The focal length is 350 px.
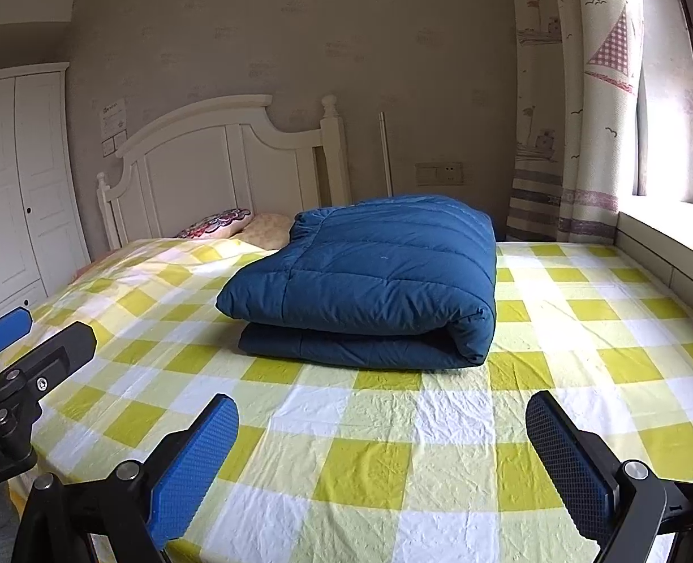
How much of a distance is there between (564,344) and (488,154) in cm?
107.5

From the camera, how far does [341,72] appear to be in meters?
1.188

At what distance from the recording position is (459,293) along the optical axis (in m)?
0.252

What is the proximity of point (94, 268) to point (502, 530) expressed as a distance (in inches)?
36.31

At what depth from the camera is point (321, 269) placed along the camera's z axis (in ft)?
0.995

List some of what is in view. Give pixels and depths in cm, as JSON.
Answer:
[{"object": "blue coat", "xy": [374, 277], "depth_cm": 28.2}, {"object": "bed", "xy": [437, 469], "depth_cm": 19.1}]

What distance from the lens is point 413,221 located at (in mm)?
355

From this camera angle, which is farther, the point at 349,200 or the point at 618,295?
the point at 349,200

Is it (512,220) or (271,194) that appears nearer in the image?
(512,220)

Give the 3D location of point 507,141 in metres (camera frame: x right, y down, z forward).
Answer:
(0.580, -0.530, 1.119)

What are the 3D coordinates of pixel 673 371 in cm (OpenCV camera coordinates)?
(29.3, 7.9, 20.2)

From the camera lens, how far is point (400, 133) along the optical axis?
4.017ft

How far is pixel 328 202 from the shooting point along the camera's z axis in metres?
1.374

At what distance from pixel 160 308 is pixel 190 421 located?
323 mm

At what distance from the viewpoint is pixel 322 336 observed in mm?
309

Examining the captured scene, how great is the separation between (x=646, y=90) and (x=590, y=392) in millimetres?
610

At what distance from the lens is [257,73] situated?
1.270 m

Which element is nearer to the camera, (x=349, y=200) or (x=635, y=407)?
(x=635, y=407)
